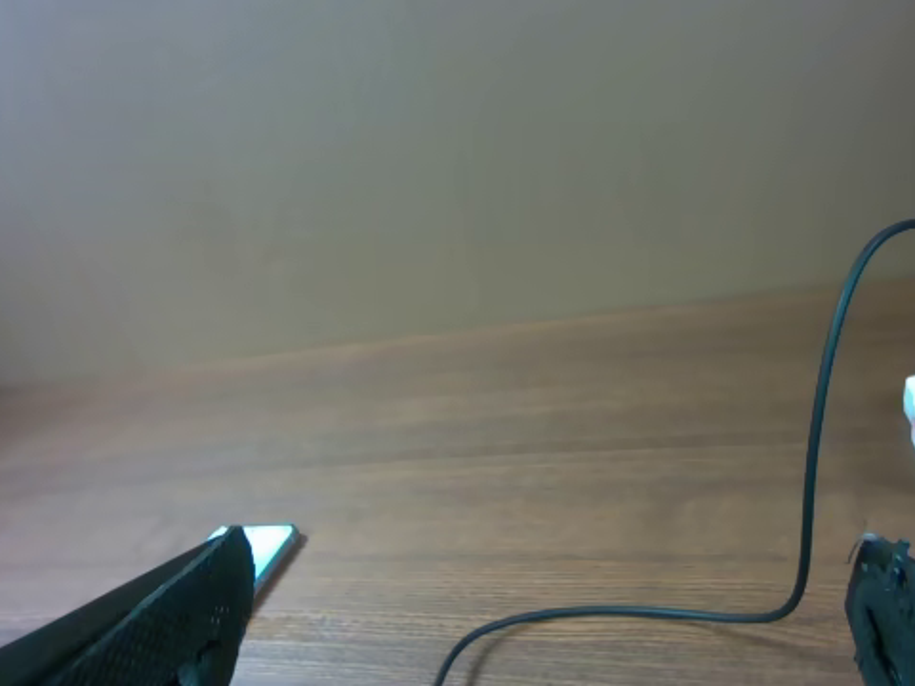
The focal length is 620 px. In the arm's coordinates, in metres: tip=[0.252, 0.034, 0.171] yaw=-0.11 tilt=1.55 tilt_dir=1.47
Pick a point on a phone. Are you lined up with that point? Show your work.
Phone: pixel (277, 540)
Where the gripper would land if it went straight down: below the image
Gap right in the image ≈ -0.217 m
Gap up in the image ≈ 0.227 m
Image right, in the arm's axes = (cos(yaw), sin(yaw)) = (cos(-0.11), sin(-0.11)) = (0.994, -0.110)
Image up, in the arm's axes = (-sin(yaw), cos(yaw)) = (0.110, 0.994)
Move = gap right × image right + gap up × image up = -0.217 × (0.994, -0.110) + 0.227 × (0.110, 0.994) = (-0.191, 0.250) m
Target = tip + move = (0.252, 0.034) + (-0.191, 0.250) = (0.061, 0.284) m
Length of the move = √((-0.191)² + 0.250²) = 0.315 m
Lined up (within 0.02 m)? 0.315 ≥ 0.02, so no
